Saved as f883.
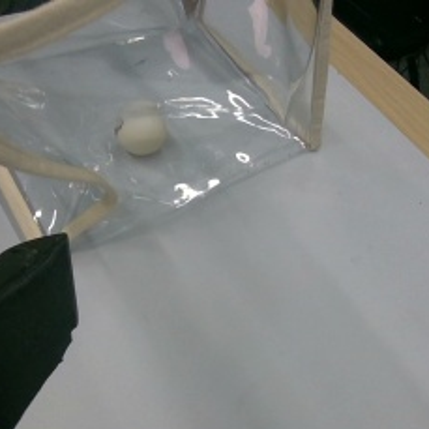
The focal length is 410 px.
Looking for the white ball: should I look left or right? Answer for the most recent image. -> left
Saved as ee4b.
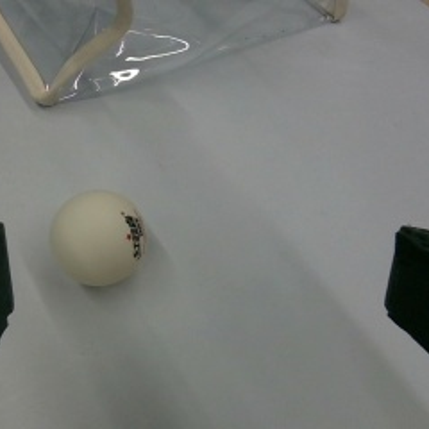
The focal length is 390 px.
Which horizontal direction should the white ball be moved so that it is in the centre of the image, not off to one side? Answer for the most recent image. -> right
